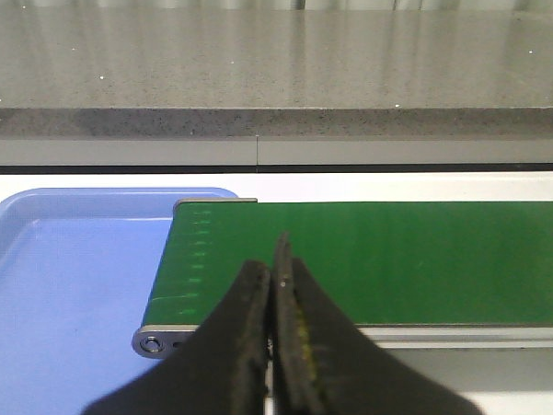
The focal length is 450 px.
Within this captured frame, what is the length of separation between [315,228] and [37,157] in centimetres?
40.5

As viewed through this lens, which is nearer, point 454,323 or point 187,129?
point 454,323

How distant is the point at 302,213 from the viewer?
42.2 centimetres

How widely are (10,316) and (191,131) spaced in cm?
28.7

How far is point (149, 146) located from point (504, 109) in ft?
1.50

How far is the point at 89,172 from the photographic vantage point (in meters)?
0.60

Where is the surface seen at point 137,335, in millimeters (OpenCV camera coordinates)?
(-92, 85, 305)

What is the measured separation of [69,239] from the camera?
0.48 m

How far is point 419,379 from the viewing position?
0.221 ft

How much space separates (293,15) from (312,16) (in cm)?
4.2

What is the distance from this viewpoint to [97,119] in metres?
0.56

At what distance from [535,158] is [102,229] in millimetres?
570

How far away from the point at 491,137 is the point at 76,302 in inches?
20.97

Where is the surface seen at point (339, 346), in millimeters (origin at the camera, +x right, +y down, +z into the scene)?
(10, 23, 76)

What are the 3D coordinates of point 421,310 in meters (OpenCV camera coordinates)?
(0.102, 0.072, 0.324)

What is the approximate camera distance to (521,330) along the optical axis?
12.40 inches

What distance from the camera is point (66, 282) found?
16.98 inches

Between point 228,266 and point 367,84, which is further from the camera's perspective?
point 367,84

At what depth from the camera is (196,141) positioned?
0.59 m

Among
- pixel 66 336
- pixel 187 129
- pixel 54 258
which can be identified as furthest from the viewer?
pixel 187 129

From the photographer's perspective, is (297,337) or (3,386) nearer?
(297,337)

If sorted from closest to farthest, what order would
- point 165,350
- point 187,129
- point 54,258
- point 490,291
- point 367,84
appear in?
point 165,350 < point 490,291 < point 54,258 < point 187,129 < point 367,84

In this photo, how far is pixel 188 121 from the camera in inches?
22.23
